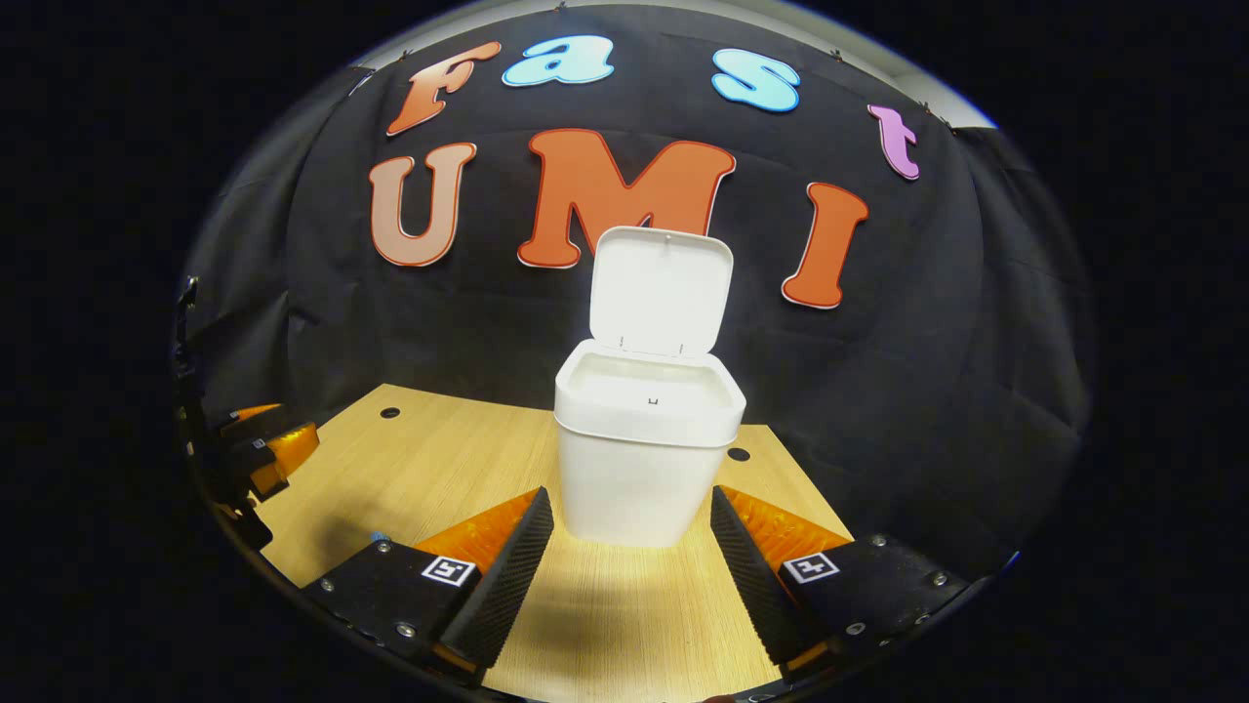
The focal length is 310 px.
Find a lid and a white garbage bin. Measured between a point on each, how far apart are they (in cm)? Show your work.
Lid: at (661, 269), depth ~ 41.2 cm
White garbage bin: at (648, 393), depth ~ 45.6 cm
Gap in the image plane ~ 19.7 cm
Depth gap = 45.6 - 41.2 = 4.4 cm
Total distance = sqrt(gap in the image plane**2 + depth gap**2) = sqrt(19.7**2 + 4.4**2) = 20.2 cm
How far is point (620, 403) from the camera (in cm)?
28.0
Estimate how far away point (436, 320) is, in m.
0.59
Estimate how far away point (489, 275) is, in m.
0.54
